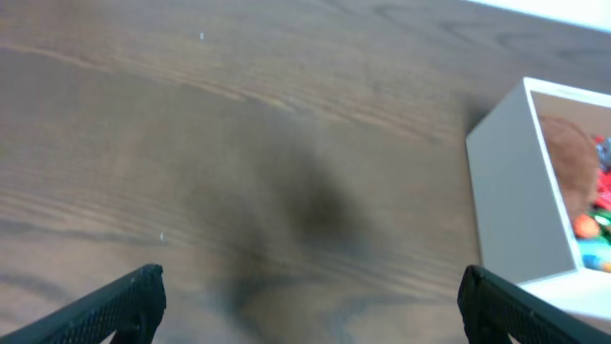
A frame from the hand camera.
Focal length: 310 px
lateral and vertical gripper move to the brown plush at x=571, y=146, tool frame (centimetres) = right by 24.0 and down by 2.9
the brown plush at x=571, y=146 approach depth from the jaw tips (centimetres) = 19.0
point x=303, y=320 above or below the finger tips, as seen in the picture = below
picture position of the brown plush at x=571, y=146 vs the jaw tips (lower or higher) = higher
